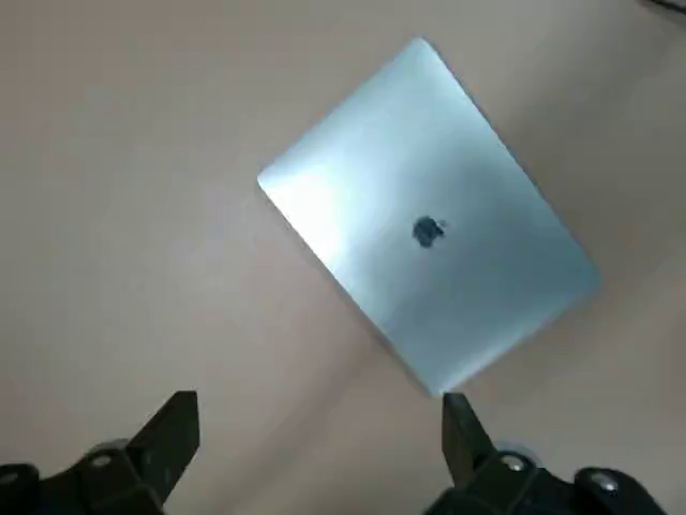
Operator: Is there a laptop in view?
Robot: Yep.
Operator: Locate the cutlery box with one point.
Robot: Not found.
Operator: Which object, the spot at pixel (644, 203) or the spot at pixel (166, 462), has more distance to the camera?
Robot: spot at pixel (644, 203)
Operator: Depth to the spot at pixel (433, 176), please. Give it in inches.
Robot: 16.3
